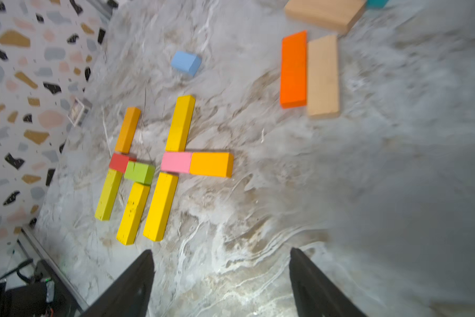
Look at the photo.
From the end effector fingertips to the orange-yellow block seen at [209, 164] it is 0.148 metres.
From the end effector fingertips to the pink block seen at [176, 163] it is 0.190 metres.
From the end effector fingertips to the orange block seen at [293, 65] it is 0.210 metres.
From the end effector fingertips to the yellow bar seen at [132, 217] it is 0.245 metres.
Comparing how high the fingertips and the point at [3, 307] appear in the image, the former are higher.
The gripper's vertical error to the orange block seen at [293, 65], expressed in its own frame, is 0.085 metres up.
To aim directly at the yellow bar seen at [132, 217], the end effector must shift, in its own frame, down.
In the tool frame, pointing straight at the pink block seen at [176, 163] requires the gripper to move down.
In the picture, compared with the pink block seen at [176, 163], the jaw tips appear lower.
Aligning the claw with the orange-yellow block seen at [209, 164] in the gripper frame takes 0.019 metres to the left and 0.025 metres down.
